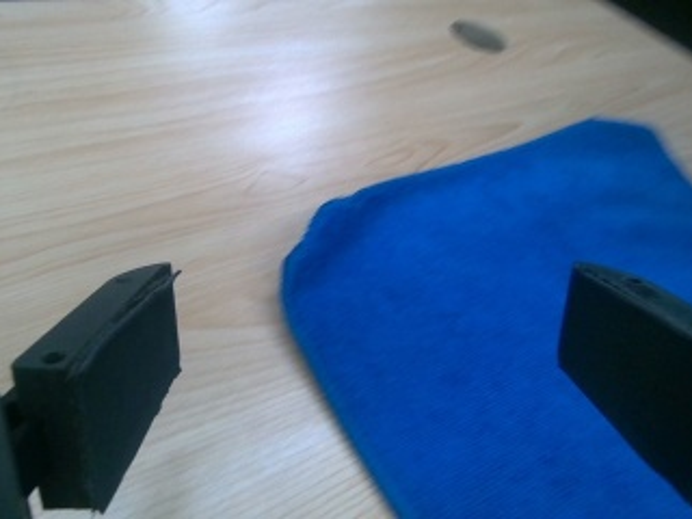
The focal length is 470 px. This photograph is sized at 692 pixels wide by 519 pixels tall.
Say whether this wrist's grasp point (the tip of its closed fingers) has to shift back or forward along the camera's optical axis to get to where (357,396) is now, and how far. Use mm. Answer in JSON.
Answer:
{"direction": "forward", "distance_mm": 52}

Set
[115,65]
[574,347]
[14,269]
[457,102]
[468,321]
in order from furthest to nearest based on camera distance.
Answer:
[457,102] > [115,65] > [468,321] > [14,269] > [574,347]

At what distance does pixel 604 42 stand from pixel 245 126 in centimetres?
39.5

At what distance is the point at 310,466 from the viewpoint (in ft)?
0.486

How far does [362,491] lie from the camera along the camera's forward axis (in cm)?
14.8

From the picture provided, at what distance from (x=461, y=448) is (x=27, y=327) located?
15.3 centimetres

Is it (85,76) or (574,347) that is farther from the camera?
(85,76)

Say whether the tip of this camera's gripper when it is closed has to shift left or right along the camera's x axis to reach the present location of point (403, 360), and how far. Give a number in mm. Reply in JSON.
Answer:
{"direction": "right", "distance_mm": 19}

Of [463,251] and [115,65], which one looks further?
[115,65]

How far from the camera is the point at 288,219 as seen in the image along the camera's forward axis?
0.211 meters

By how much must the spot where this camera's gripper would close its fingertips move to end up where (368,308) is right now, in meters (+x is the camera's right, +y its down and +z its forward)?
(0.006, 0.012, 0.076)

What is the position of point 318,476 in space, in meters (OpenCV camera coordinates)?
(-0.009, 0.068, 0.147)

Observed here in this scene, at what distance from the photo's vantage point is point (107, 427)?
2.66 inches

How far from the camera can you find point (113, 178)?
198 millimetres

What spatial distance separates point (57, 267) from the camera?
0.544ft

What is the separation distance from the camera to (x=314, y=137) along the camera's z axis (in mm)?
253

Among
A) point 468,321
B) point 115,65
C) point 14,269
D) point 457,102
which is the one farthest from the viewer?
point 457,102

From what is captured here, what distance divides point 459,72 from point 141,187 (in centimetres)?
24.7

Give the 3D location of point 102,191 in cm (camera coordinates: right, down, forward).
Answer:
(-10.3, -2.9, 19.3)

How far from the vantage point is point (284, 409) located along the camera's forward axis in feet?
0.515

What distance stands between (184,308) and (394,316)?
8.2cm

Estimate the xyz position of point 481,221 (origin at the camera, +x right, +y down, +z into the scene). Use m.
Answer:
(0.067, -0.019, 0.237)

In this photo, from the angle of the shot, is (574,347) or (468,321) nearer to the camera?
(574,347)

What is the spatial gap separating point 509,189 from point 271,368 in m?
0.170

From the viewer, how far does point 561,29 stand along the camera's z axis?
454 mm

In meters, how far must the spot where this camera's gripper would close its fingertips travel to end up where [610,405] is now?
0.056

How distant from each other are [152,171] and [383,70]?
0.181 m
